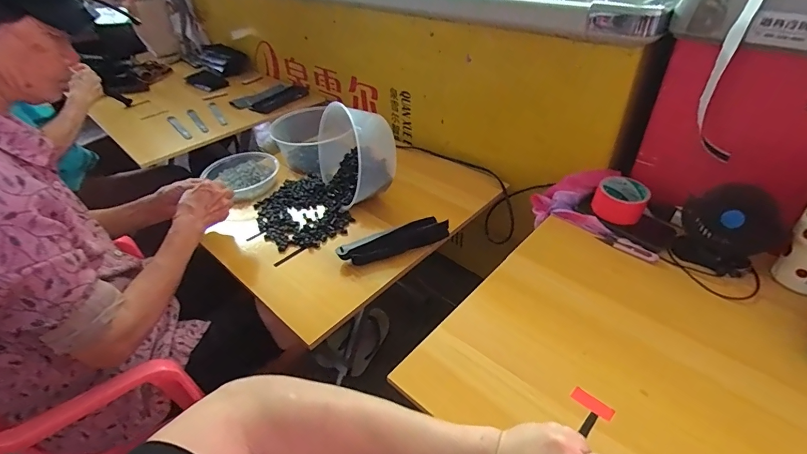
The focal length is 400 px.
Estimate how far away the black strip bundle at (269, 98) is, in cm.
137.7
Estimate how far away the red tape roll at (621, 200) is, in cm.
74.8
